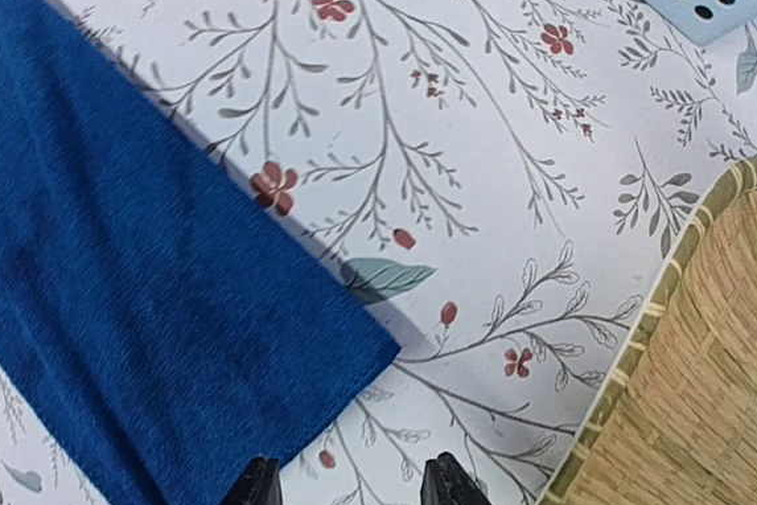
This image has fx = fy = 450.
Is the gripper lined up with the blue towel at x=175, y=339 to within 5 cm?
no
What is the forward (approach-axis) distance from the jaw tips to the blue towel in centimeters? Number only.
6.5
